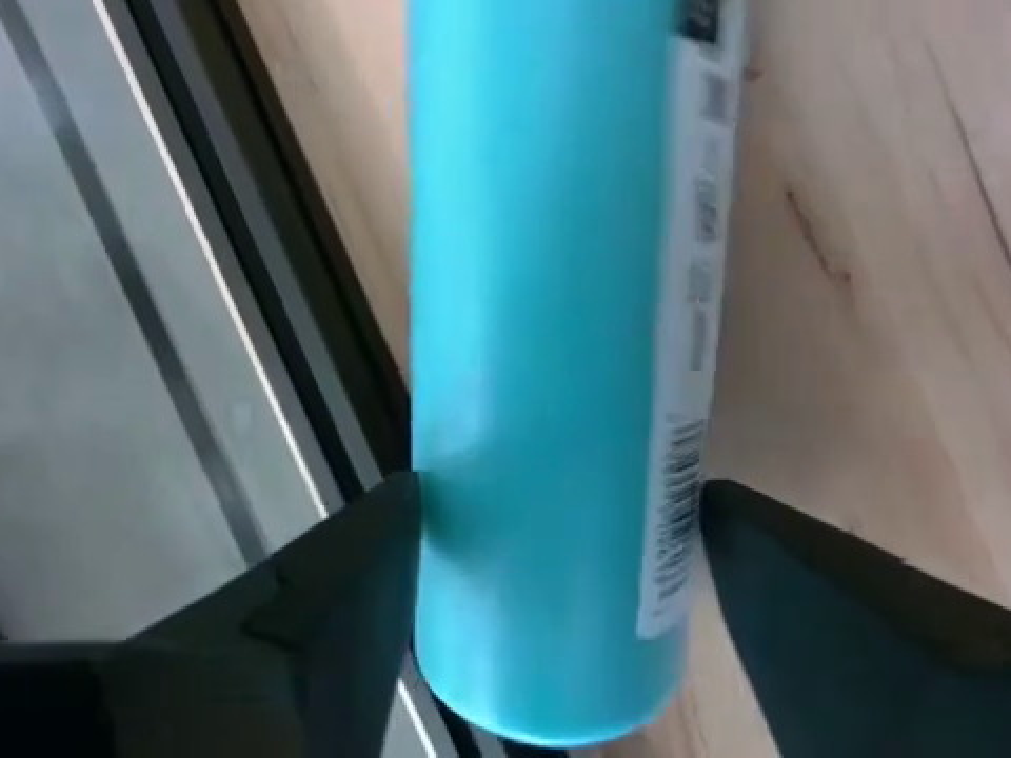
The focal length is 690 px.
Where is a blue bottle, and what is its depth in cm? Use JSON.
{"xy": [569, 91], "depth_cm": 8.2}
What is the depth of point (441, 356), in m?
0.096
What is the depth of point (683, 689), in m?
0.140
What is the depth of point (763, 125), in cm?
11.2
